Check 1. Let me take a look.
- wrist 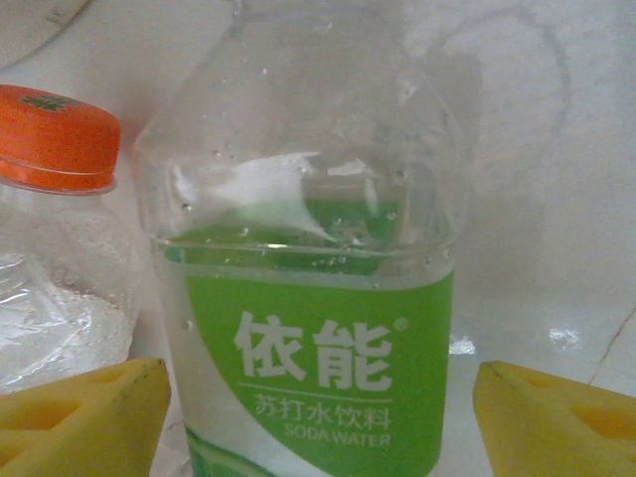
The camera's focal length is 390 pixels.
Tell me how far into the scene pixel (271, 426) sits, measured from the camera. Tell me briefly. Measured from the camera, pixel (271, 426) is 6.9 centimeters away.
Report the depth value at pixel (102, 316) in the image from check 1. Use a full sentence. Relative to the camera, pixel (102, 316) in the image from check 1 sits at a depth of 10.7 centimeters.
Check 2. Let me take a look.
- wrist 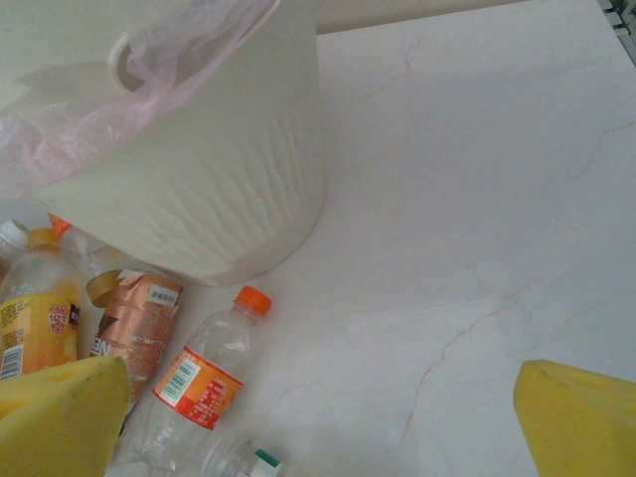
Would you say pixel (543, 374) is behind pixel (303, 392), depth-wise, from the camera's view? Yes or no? no
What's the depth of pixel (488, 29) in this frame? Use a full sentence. Seen from the camera, pixel (488, 29) lies at a depth of 48.1 centimeters.
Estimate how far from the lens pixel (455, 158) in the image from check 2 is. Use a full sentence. The scene depth at pixel (455, 158) in the image from check 2 is 41.0 centimeters.
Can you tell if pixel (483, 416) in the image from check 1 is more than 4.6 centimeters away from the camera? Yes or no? yes
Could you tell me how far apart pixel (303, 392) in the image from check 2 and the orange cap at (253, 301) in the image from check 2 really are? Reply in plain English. Straight-line distance, pixel (303, 392) in the image from check 2 to the orange cap at (253, 301) in the image from check 2: 8.8 centimeters.
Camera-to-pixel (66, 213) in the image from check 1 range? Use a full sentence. The z-distance from the camera to pixel (66, 213) in the image from check 1 is 10.1 centimeters.
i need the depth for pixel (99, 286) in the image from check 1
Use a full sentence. The range from the camera to pixel (99, 286) in the image from check 1 is 10.5 centimeters.
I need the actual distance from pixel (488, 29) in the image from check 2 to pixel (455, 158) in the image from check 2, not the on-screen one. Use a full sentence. In the real scene, pixel (488, 29) in the image from check 2 and pixel (455, 158) in the image from check 2 are separated by 20.1 centimeters, point to point.
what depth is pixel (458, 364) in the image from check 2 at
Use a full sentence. Seen from the camera, pixel (458, 364) in the image from check 2 lies at a depth of 32.8 centimeters.
